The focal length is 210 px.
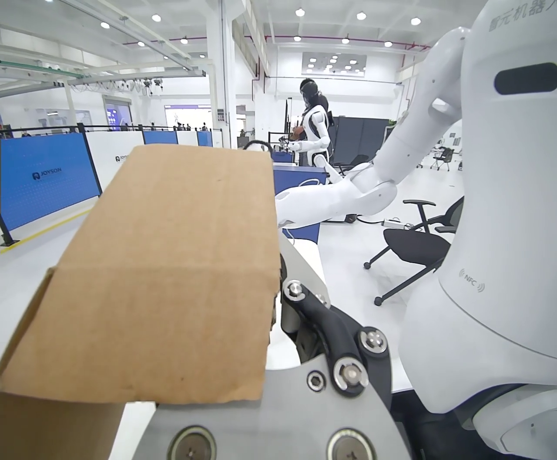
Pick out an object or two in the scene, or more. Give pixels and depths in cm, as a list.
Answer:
- carton (169, 279): 6.3 cm

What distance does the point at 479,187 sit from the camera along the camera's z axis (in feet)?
0.796

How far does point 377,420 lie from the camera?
5.3cm

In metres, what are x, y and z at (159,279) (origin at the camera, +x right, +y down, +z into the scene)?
(-0.034, 0.013, 0.062)

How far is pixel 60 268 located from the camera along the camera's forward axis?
0.060m

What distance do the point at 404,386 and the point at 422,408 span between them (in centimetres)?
10.5

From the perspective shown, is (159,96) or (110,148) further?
(159,96)

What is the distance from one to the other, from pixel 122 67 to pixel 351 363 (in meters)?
8.454

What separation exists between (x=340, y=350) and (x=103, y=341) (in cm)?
6.9

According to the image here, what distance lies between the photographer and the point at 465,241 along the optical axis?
27.2 cm

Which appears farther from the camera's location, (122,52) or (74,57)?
(122,52)

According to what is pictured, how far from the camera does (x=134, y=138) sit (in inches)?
146.79

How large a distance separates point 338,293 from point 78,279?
1637 mm

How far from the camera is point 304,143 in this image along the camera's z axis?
2185 millimetres

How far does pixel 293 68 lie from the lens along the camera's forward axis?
6.591 meters

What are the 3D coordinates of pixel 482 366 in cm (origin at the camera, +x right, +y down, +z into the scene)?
(26.4, 16.3, 23.3)

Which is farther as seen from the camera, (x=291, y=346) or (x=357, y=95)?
(x=357, y=95)

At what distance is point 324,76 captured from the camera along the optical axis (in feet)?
21.378
